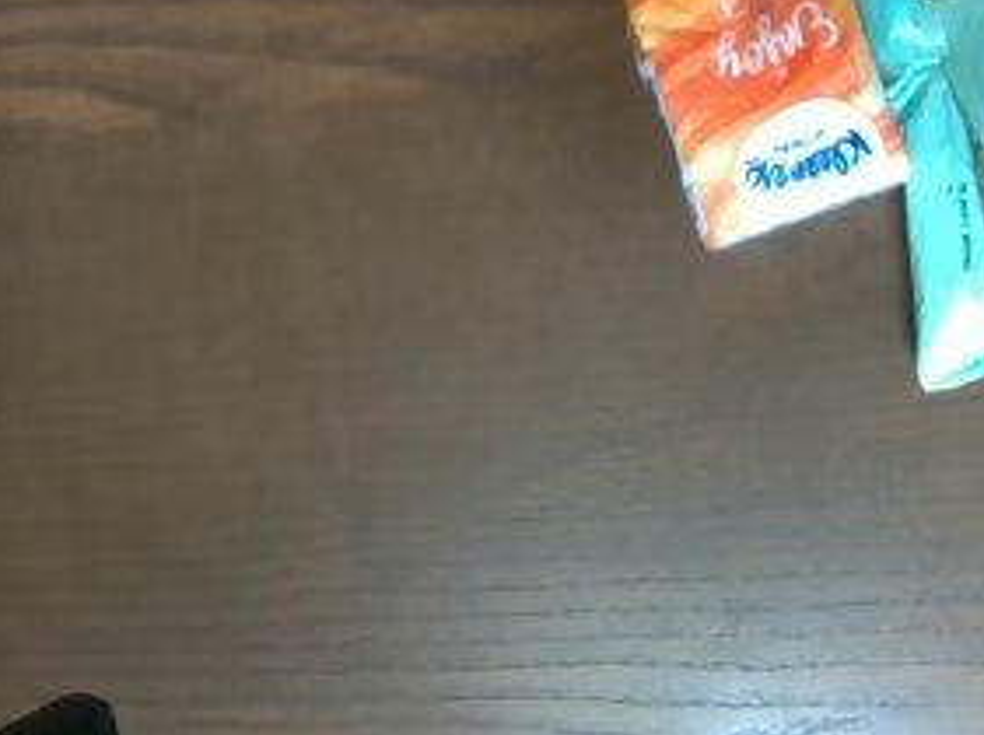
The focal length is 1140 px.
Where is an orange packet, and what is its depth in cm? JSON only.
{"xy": [758, 61], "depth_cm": 27.1}
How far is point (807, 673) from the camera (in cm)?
30.5
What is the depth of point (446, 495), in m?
0.310
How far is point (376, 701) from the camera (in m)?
0.312
